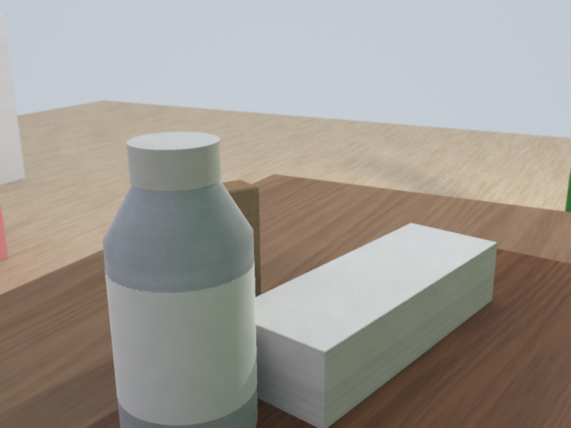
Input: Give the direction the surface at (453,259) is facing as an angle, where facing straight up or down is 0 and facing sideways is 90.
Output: 0°
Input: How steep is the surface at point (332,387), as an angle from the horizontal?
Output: 90°
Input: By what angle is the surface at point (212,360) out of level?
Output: 90°
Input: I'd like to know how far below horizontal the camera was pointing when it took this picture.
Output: 18°
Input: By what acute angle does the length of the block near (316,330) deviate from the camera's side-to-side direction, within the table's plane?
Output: 50°
